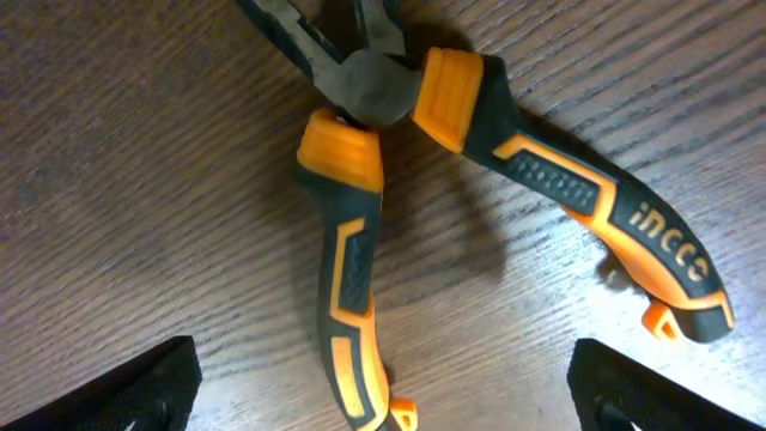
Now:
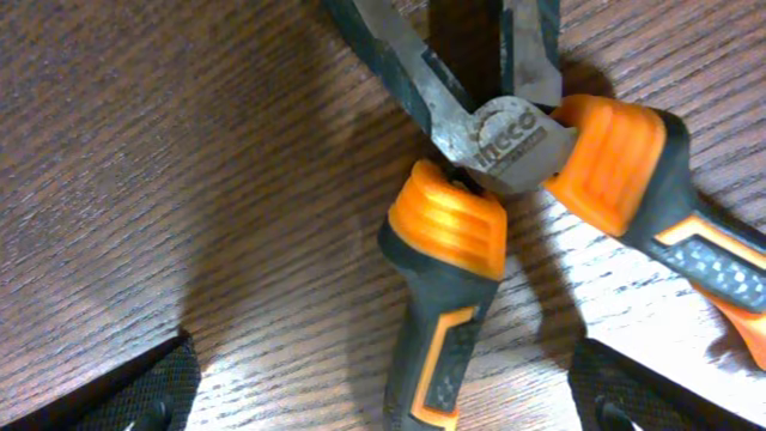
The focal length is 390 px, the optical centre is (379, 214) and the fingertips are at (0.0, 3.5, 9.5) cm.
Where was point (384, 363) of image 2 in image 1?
[317, 284]
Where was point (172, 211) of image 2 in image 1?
[143, 163]
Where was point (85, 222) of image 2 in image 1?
[75, 175]
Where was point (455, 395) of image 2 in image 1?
[365, 298]
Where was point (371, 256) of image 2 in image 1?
[299, 197]
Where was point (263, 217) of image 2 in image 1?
[211, 165]
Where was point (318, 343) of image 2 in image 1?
[267, 274]
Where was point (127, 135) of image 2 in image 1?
[102, 103]
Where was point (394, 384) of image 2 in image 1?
[321, 297]
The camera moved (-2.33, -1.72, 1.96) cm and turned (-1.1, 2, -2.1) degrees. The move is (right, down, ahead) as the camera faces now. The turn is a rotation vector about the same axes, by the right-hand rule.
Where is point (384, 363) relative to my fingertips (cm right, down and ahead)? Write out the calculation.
In image 1: (317, 284)
Lens distortion: small
Corrected for the turn = (317, 284) rotated by (1.1, -2, 2.1) degrees = (301, 274)
Disparity in y = 274 - 363 = -89 px
Pixels from centre = 274 - 214 = 60 px
Depth = (focal length × move down - pixels from centre × move ahead) / disparity = (390 × (-1.72) - 60 × 1.96) / (-89) = (-670.8 - 117.6) / (-89) = -788.4 / (-89) = 8.9 cm
Right of the camera = (x - centre x) × depth / focal length = (384 - 379) × 8.9 / 390 = 0.1 cm
Down from the camera = (y - centre y) × depth / focal length = (363 - 214) × 8.9 / 390 = 3.4 cm
From the fingertips = (right, down, depth) - fingertips = (0.1, 3.4, 8.9) - (0.0, 3.5, 9.5) = (0.1, -0.1, -0.6) cm
Is that point where the fingertips would close? yes
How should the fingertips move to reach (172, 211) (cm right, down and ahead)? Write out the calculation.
In image 1: (143, 163)
Lens distortion: small
Corrected for the turn = (143, 163) rotated by (1.1, -2, 2.1) degrees = (125, 145)
Disparity in y = 145 - 211 = -66 px
Pixels from centre = 145 - 214 = -69 px
Depth = (focal length × move down - pixels from centre × move ahead) / disparity = (390 × (-1.72) - (-69) × 1.96) / (-66) = (-670.8 - (-135.24)) / (-66) = -535.56 / (-66) = 8.1 cm
Right of the camera = (x - centre x) × depth / focal length = (172 - 379) × 8.1 / 390 = -4.3 cm
Down from the camera = (y - centre y) × depth / focal length = (211 - 214) × 8.1 / 390 = -0.1 cm
From the fingertips = (right, down, depth) - fingertips = (-4.3, -0.1, 8.1) - (0.0, 3.5, 9.5) = (-4.3, -3.6, -1.4) cm
Is that point where the fingertips would close? no
